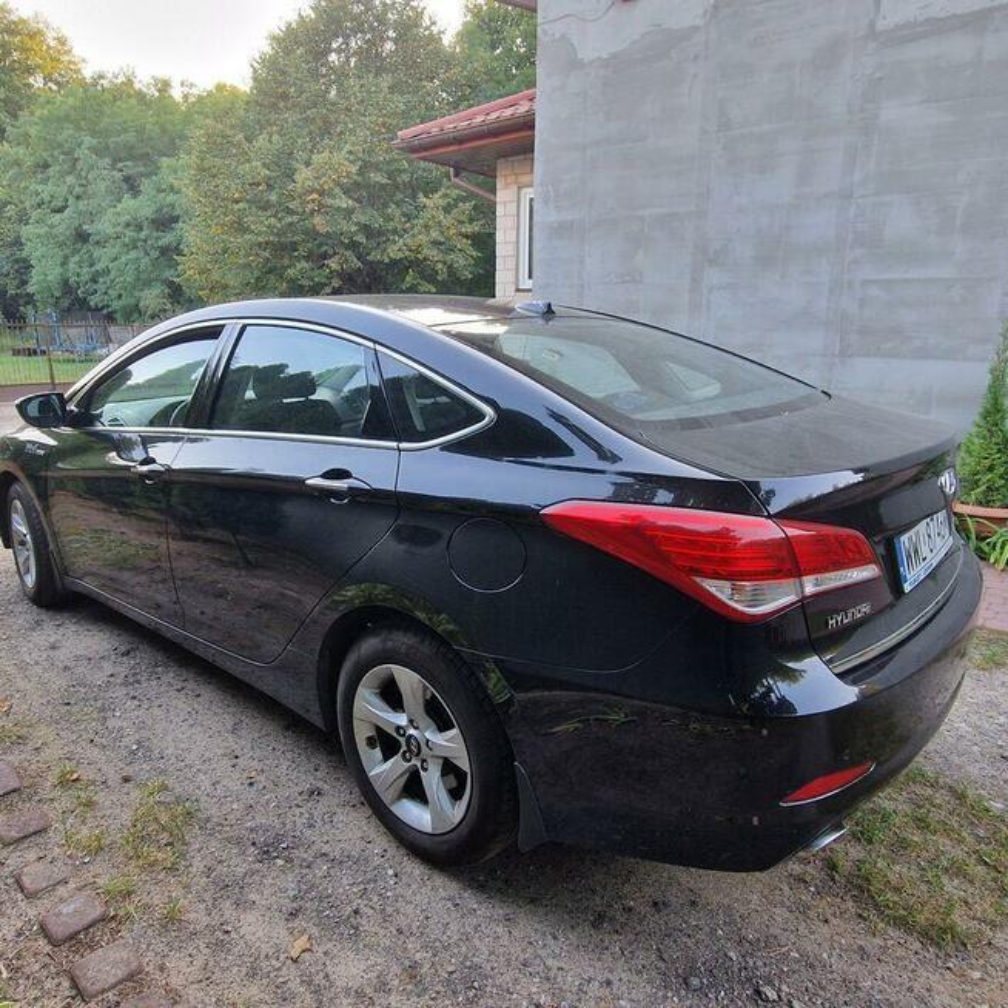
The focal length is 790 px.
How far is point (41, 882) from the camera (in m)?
2.170
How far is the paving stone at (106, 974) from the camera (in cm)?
186.8
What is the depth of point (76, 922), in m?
2.023
